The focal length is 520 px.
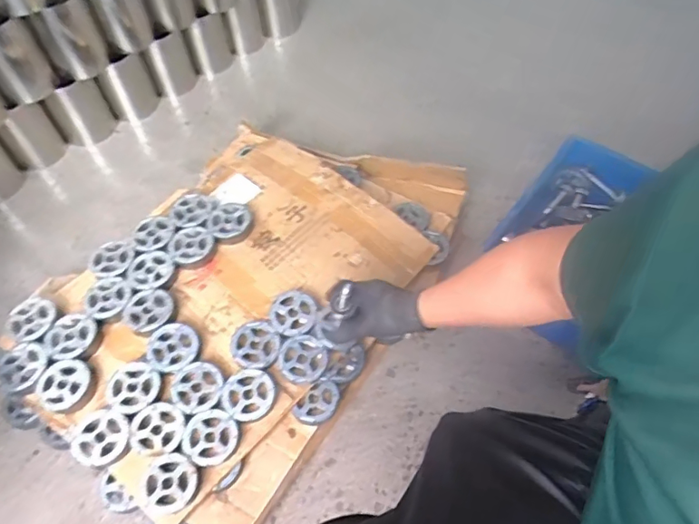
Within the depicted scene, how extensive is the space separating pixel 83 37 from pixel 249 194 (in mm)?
543

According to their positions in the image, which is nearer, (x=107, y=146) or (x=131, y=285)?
(x=131, y=285)

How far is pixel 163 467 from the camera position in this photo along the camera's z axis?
30.27 inches

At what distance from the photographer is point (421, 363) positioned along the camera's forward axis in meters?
0.961

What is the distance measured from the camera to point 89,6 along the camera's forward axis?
3.834ft

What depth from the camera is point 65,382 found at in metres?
0.847

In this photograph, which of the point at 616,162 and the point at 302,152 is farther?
the point at 302,152

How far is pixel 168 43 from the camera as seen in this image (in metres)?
1.353

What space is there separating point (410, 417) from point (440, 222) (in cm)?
39.4

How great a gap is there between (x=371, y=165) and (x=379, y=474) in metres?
0.636

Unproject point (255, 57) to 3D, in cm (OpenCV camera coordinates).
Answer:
(-27.9, -61.2, 157.8)

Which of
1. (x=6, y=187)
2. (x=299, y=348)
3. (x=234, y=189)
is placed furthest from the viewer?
(x=6, y=187)

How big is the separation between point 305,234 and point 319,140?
60.6 cm

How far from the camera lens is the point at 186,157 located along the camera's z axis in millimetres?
1375

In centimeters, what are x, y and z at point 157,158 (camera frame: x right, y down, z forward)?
(-49.5, -27.0, 139.0)

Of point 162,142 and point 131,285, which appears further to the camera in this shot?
point 162,142

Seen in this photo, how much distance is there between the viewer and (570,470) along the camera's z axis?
421 millimetres

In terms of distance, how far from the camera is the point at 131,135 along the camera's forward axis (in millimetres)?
1406

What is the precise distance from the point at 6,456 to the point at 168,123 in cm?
86.9

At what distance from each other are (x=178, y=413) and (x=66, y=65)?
2.809 ft

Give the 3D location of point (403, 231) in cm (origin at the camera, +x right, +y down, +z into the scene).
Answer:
(10.6, -5.9, 99.3)

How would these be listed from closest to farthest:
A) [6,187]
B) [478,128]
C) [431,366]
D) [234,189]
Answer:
[431,366] → [234,189] → [6,187] → [478,128]

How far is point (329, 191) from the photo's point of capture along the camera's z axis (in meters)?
1.033
